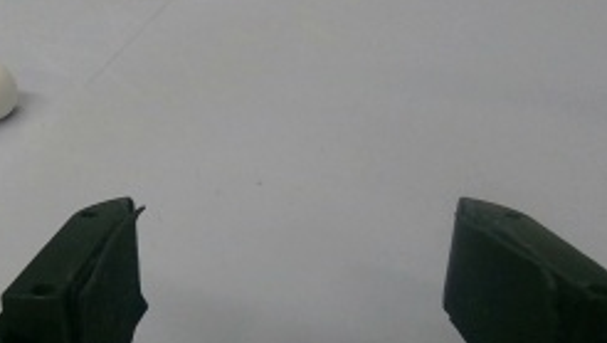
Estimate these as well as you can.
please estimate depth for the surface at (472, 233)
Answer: 9.5 centimetres
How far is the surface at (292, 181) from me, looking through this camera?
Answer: 18.1 centimetres
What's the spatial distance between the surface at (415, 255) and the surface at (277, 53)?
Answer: 12.2 centimetres
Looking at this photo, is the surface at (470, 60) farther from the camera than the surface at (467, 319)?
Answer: yes
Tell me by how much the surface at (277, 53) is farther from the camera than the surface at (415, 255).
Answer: 8.5 centimetres
